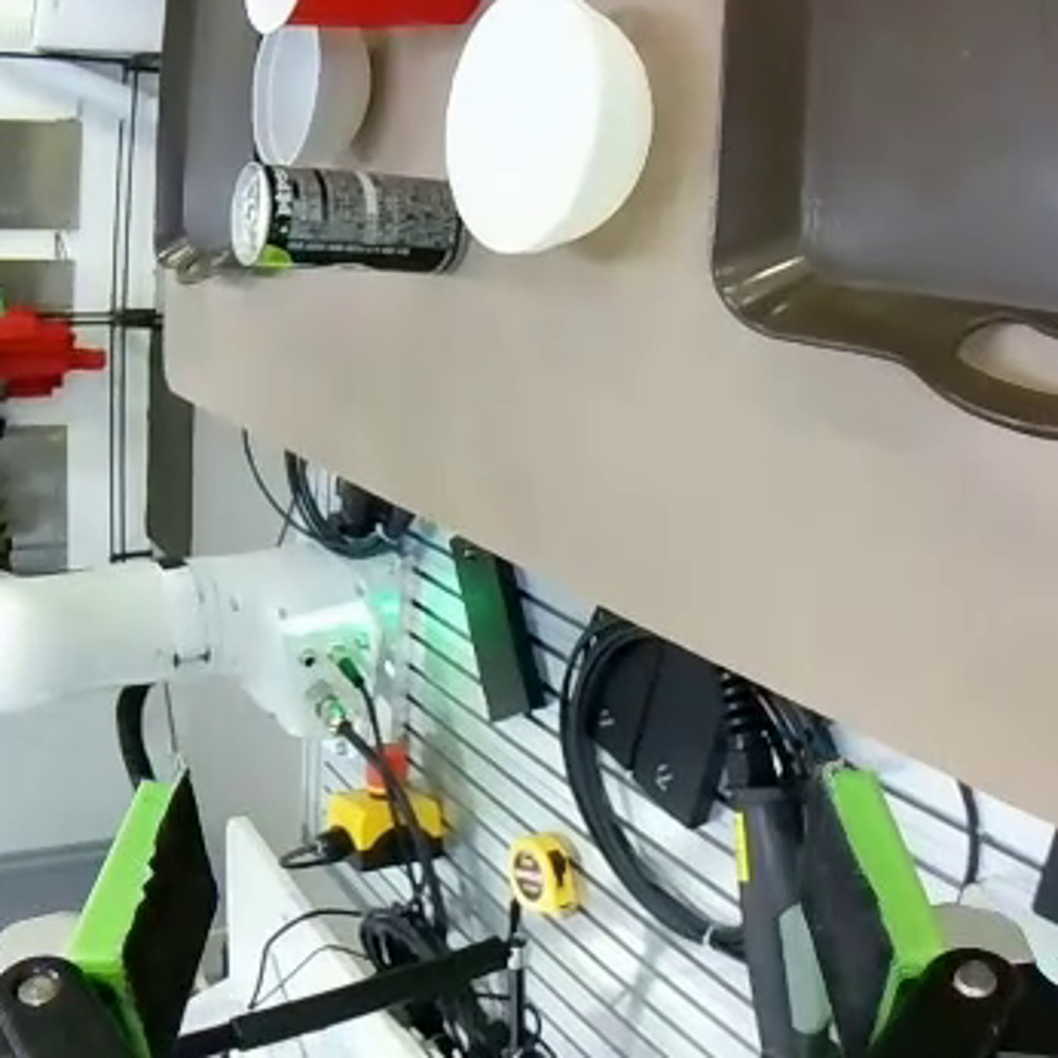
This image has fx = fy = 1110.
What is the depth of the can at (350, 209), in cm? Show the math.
Actual span ≈ 4.6 cm
Edges: (350, 172), (350, 264)
Span in the image = 264 − 172 = 92 px
Depth = focal length × actual span / span in the image = 1110 × 4.6 / 92 = 55.5 cm
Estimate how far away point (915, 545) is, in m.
0.347
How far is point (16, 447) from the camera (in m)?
3.951
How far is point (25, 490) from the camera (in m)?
4.008
